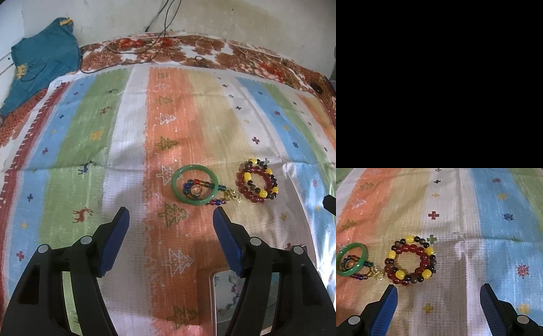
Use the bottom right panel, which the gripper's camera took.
**What's the depth of the striped cloth at (495, 212) in this frame? Measure in cm. Roughly is fine.**
30 centimeters.

**What's the depth of the spot at (465, 246) in this frame? Measure in cm. Roughly is fine.**
26 centimeters.

**What's the depth of the spot at (488, 184) in this frame? Measure in cm. Roughly is fine.**
35 centimeters.

**What's the depth of the spot at (357, 307) in this frame? Measure in cm. Roughly is fine.**
23 centimeters.

